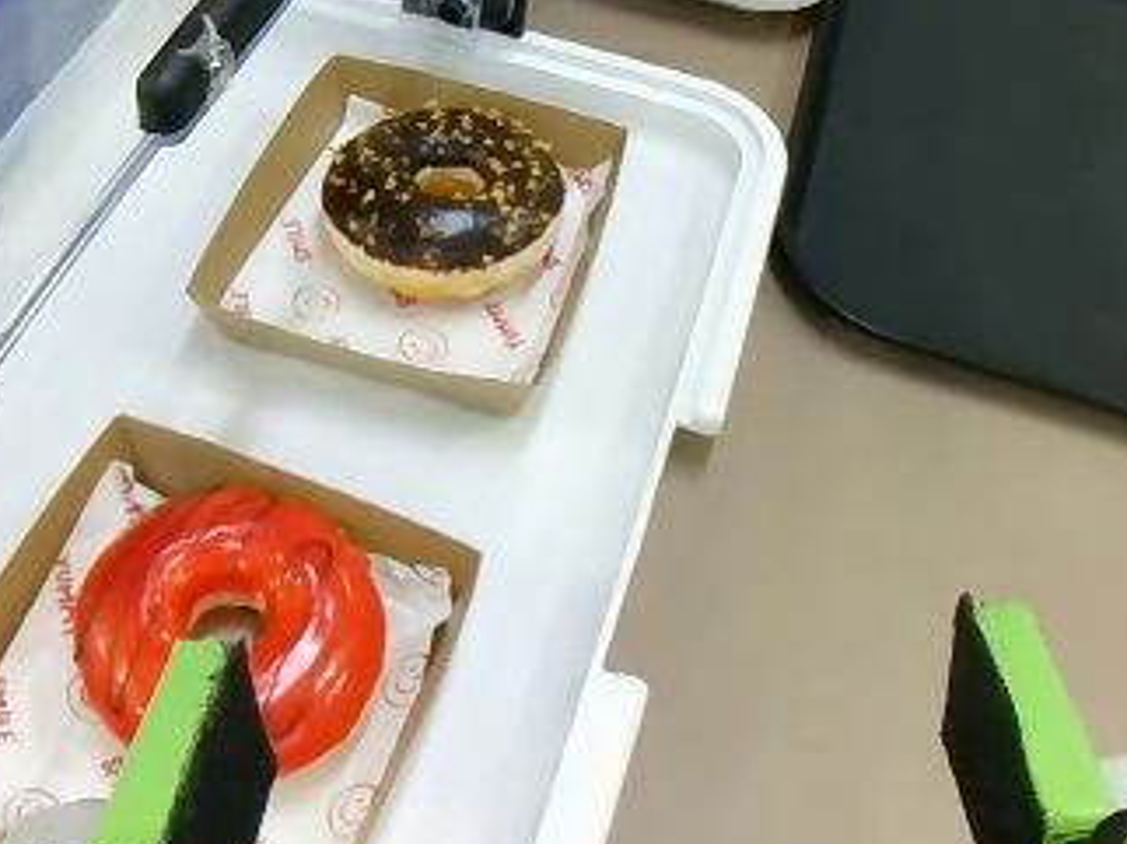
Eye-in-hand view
The horizontal direction the black tray seen at (1041, 187) must move in the image to reach the chocolate donut seen at (442, 204) is left.
depth from camera, the red-iced donut seen at (246, 548) vs the black tray seen at (1041, 187): closer
The vertical direction in the picture that takes the chocolate donut seen at (442, 204) to the red-iced donut seen at (246, 548) is down.
In image terms, the vertical direction the white tray seen at (544, 492) must move to reach the black tray seen at (1041, 187) is up.
With respect to the black tray seen at (1041, 187), the red-iced donut seen at (246, 548) is positioned to the left in the frame.
The side of the image the white tray seen at (544, 492) must move toward to reach the black tray seen at (1041, 187) is the right.
